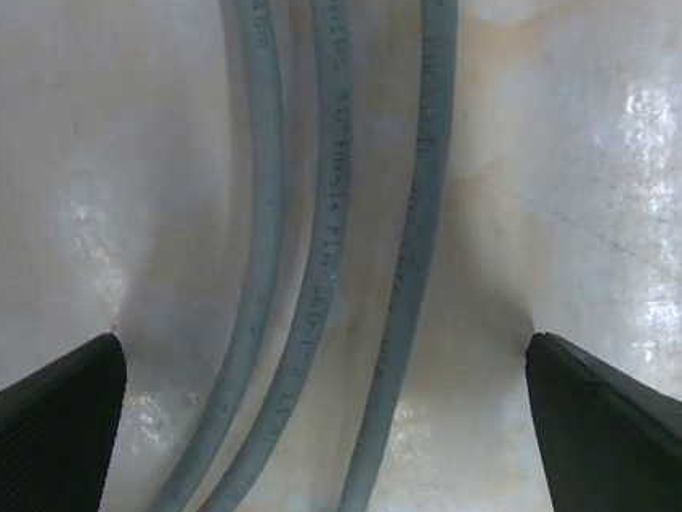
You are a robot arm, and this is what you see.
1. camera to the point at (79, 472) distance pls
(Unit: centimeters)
11.9 cm
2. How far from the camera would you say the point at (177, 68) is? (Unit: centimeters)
13.6 cm
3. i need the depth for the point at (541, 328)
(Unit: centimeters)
15.2 cm
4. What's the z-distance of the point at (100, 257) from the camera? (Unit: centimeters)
14.7 cm
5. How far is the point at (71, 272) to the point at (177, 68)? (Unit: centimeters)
4.9 cm
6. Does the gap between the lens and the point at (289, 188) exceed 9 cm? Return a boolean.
True
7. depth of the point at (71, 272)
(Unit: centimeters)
14.7 cm
